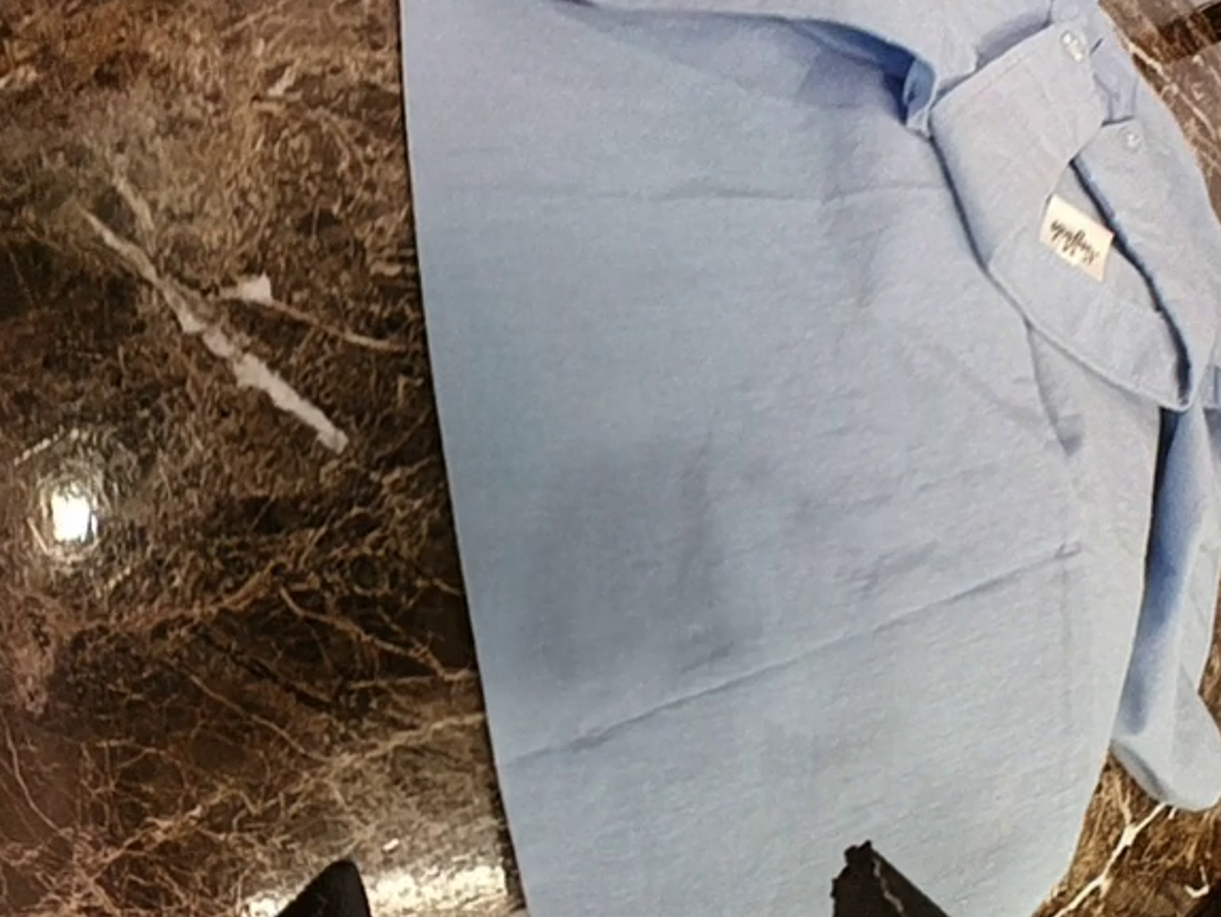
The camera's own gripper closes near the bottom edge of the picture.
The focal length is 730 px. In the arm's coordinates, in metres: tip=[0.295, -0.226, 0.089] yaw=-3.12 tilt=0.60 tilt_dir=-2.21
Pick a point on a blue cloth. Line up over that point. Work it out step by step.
Blue cloth: at (854, 498)
Where the gripper would land: (480, 761)
Gap right in the image ≈ 0.092 m
Gap up in the image ≈ 0.059 m
Image right, in the arm's axes = (cos(yaw), sin(yaw)) = (cos(-3.12), sin(-3.12)) = (-1.000, -0.022)
Image up, in the arm's axes = (-sin(yaw), cos(yaw)) = (0.022, -1.000)
Move = gap right * image right + gap up * image up = 0.092 * (-1.000, -0.022) + 0.059 * (0.022, -1.000) = (-0.091, -0.061) m
Target = tip + move = (0.295, -0.226) + (-0.091, -0.061) = (0.204, -0.287) m
Length of the move = sqrt((-0.091)^2 + (-0.061)^2) = 0.110 m
Lined up already (within 0.02 m)? 0.110 >= 0.02, so no
